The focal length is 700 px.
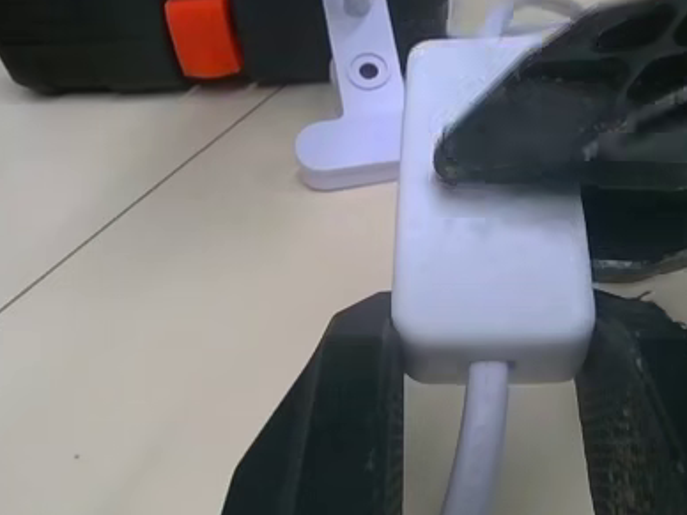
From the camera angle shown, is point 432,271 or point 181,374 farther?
point 181,374

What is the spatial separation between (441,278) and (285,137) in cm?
25.5

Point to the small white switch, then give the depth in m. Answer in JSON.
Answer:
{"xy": [489, 227], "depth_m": 0.087}

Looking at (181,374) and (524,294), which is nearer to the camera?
(524,294)

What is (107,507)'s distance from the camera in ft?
0.618

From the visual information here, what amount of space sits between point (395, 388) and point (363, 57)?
0.240 m

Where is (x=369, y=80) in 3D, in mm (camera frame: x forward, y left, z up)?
(294, -11, 75)

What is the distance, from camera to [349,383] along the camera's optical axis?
2.85 inches

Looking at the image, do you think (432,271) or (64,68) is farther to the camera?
(64,68)

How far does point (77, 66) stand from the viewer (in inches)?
14.82

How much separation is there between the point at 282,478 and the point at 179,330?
18.0 cm

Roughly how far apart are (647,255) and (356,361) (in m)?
0.051

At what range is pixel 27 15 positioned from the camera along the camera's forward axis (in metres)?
0.362

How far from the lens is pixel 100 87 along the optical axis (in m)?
0.385

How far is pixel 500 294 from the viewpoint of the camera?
3.27 inches

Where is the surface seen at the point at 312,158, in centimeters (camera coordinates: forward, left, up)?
(28.5, 1.2, 4.0)

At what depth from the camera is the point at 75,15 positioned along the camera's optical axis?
0.357m

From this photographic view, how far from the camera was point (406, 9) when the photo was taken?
13.09 inches
